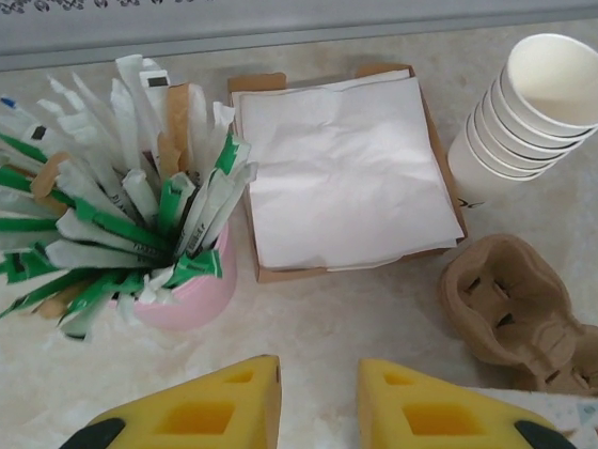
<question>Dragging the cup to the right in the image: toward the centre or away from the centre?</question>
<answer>away from the centre</answer>
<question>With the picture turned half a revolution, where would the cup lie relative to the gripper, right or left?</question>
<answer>left</answer>
